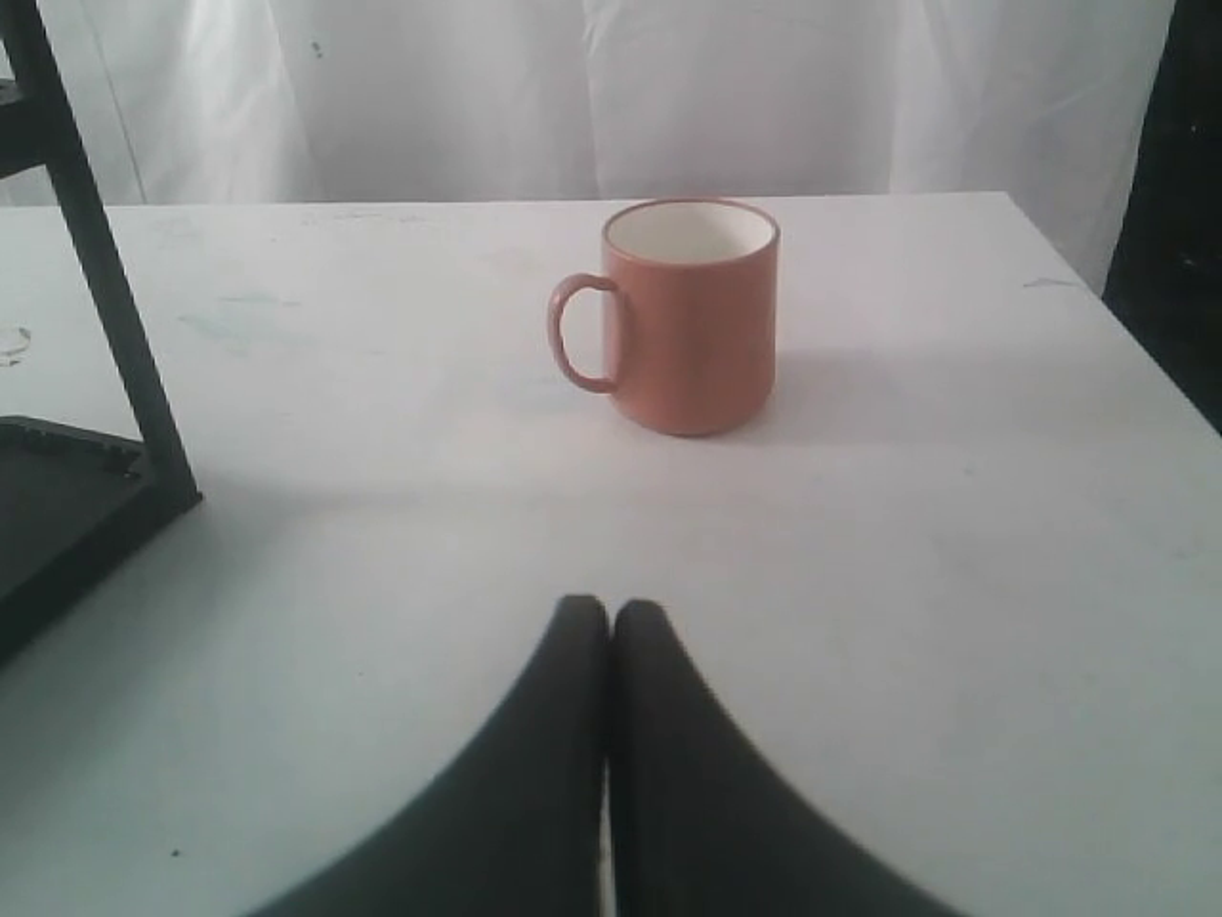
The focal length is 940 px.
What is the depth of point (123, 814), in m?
0.294
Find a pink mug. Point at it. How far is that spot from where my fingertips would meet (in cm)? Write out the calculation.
Where the fingertips would meet: at (604, 668), depth ≈ 12.0 cm
Pink mug: at (684, 312), depth ≈ 41.4 cm
Forward = object depth - fingertip depth = 41.4 - 12.0 = 29.4 cm
Right of the fingertips ≈ 3.4 cm
Down from the fingertips ≈ -7.9 cm
Total distance = sqrt(forward^2 + right^2 + down^2) = sqrt(29.4^2 + 3.4^2 + (-7.9)^2) = 30.6 cm
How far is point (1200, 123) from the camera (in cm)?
177.1
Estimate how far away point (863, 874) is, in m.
0.065
